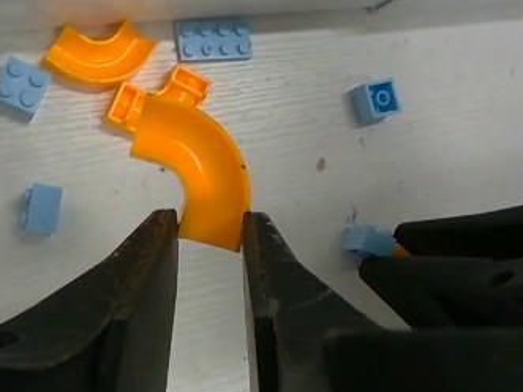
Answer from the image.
Which has fewer pixel columns between it and the image's left edge: the orange curve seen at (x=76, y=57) or the small light blue brick seen at (x=203, y=38)?
A: the small light blue brick B: the orange curve
-> B
Suppose the picture is spun 180°: on which side of the small light blue brick seen at (x=203, y=38) does the orange curve land, right or left?
A: left B: right
-> B
